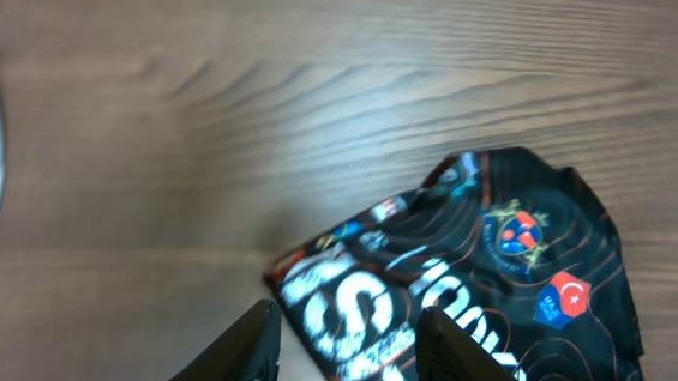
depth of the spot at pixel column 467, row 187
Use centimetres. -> about 24 centimetres
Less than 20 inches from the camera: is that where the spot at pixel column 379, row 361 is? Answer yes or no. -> yes
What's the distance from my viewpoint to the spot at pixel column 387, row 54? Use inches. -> about 10 inches
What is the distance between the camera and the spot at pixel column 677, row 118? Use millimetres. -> about 301 millimetres
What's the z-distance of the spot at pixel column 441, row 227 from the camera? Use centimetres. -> about 24 centimetres
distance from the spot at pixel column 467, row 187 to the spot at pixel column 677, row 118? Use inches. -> about 8 inches
